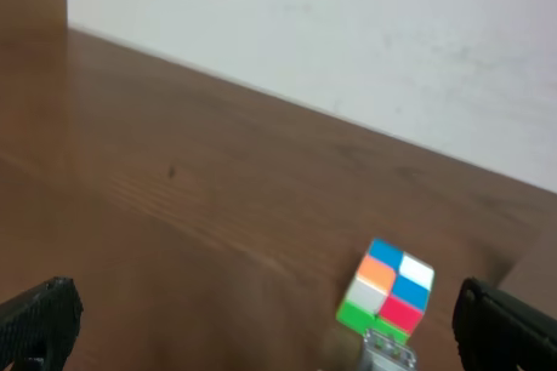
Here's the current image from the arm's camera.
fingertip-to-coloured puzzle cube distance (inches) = 8.0
